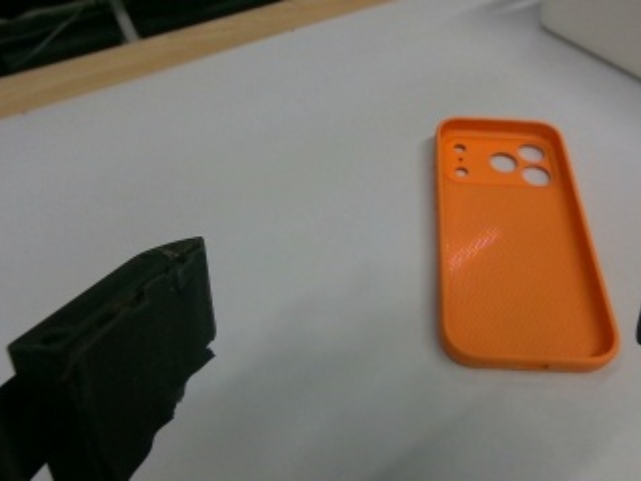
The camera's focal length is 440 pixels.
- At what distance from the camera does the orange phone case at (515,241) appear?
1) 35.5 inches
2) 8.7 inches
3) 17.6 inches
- 2
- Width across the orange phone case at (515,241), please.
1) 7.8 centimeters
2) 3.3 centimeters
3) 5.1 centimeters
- 1
